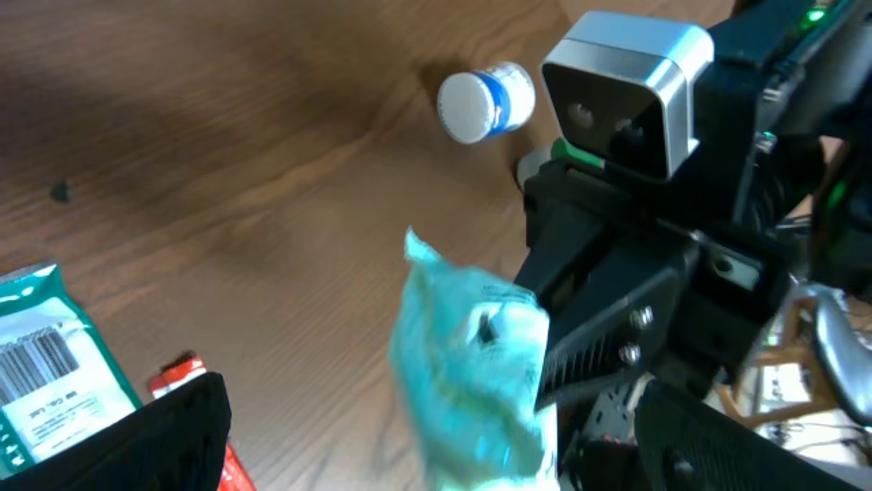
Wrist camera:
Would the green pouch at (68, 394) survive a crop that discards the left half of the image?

no

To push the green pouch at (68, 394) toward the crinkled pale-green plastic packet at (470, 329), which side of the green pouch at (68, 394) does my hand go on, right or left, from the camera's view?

left

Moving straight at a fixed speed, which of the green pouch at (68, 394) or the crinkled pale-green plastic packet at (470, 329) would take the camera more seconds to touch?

the green pouch

